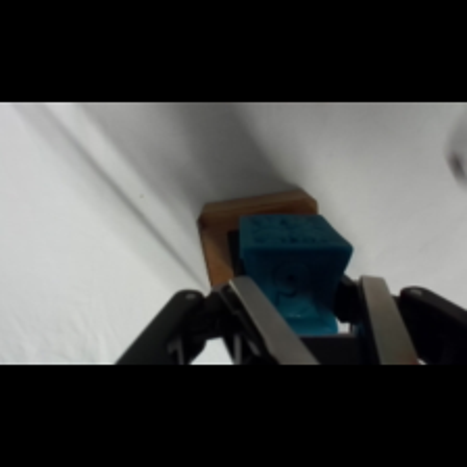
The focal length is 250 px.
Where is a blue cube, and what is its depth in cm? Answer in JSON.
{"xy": [299, 263], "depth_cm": 12.4}
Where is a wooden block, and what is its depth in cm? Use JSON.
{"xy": [215, 222], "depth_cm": 18.3}
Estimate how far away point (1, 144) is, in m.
0.202
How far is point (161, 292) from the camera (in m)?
0.249
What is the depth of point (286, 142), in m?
0.198
